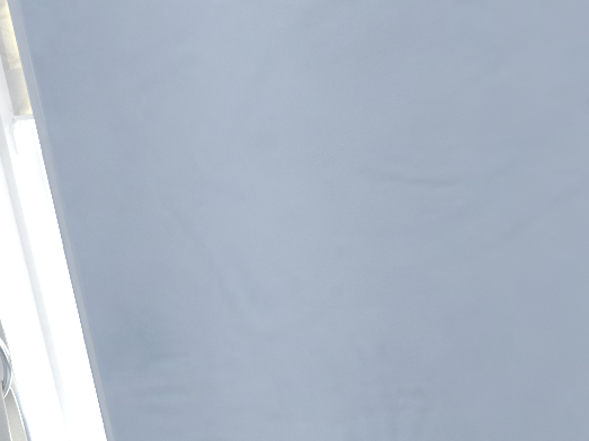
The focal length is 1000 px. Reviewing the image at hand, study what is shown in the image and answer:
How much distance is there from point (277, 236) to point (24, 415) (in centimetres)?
252

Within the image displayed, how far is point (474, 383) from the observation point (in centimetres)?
23

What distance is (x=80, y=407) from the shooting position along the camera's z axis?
2.80m

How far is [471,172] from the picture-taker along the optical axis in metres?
0.21

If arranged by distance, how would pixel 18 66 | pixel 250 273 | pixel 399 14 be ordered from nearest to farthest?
pixel 399 14 → pixel 250 273 → pixel 18 66

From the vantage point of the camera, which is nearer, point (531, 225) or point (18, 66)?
point (531, 225)

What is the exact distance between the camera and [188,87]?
21 cm

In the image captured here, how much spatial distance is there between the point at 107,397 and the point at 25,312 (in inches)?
98.6

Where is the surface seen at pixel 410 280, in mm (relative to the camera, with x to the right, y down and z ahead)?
(26, 13, 220)

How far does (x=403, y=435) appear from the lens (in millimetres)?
233

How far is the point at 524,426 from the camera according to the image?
0.75 feet

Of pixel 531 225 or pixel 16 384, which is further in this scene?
pixel 16 384

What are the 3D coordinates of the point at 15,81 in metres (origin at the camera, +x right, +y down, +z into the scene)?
(-0.68, -0.34, 2.47)

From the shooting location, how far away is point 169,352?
232 millimetres

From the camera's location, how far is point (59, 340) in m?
2.73

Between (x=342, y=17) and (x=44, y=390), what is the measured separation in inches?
105

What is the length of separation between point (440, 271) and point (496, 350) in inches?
0.9

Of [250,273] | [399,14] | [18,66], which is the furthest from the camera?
[18,66]

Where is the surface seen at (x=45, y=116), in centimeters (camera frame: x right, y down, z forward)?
(-5, -2, 22)

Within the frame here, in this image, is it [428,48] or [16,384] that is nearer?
[428,48]

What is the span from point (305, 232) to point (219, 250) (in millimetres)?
20

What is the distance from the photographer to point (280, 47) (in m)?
0.20

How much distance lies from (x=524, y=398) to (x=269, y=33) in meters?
0.10
